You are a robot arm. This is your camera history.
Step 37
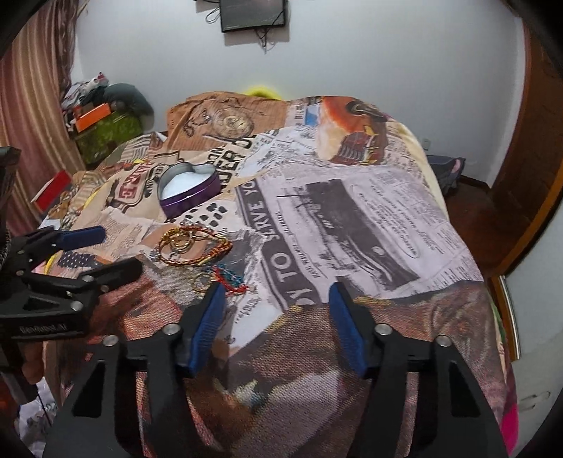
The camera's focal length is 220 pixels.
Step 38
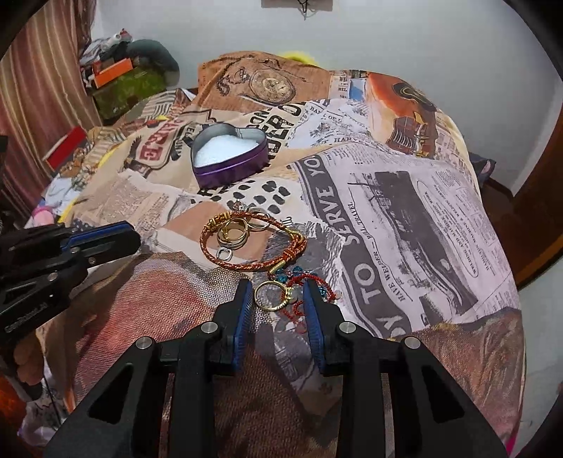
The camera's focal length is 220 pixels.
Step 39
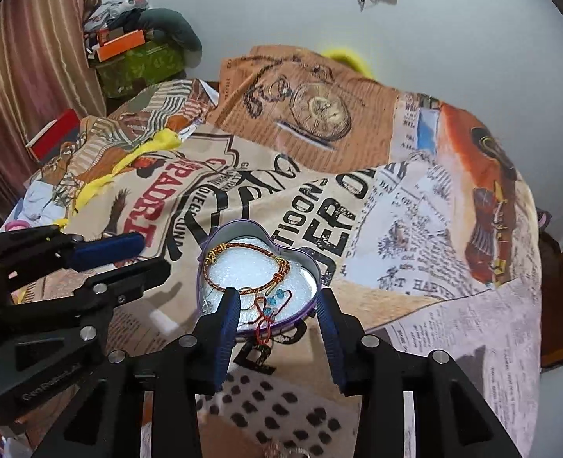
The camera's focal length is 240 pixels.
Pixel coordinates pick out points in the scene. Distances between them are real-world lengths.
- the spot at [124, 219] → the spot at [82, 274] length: 0.08 m.
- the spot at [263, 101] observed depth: 0.40 m.
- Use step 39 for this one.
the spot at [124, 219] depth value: 0.22 m.
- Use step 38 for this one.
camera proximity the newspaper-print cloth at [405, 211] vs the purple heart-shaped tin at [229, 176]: The newspaper-print cloth.
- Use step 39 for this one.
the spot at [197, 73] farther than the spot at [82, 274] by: 1.15 m.
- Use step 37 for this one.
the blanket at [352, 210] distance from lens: 0.25 m.
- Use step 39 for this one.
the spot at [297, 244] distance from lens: 0.23 m.
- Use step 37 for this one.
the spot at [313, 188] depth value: 0.26 m.
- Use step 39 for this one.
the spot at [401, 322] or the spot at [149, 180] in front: The spot at [401, 322].
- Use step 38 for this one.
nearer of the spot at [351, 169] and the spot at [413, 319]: The spot at [413, 319].
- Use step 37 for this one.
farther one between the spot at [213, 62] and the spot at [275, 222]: The spot at [213, 62].
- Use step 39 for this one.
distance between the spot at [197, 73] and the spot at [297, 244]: 1.66 m.
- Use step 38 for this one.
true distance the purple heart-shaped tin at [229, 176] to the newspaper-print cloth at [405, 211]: 0.20 m.
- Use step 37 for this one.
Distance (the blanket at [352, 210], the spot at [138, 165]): 0.43 m.
